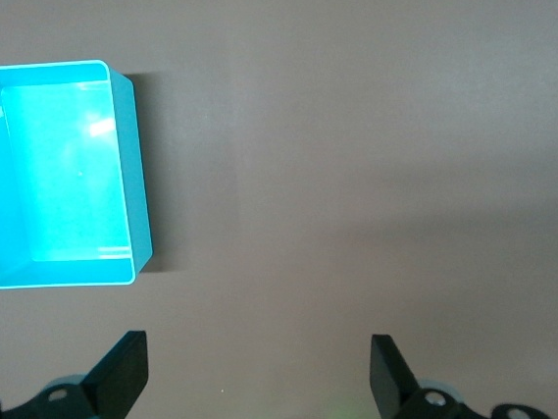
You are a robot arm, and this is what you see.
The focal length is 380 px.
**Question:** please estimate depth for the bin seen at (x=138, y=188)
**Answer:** Approximately 61.1 cm

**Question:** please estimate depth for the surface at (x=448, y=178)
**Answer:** Approximately 61.9 cm

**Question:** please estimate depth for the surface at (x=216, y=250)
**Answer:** Approximately 66.0 cm

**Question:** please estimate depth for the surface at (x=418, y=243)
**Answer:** Approximately 64.2 cm

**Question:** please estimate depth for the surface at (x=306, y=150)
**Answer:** Approximately 62.1 cm

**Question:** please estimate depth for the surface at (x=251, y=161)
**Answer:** Approximately 62.8 cm

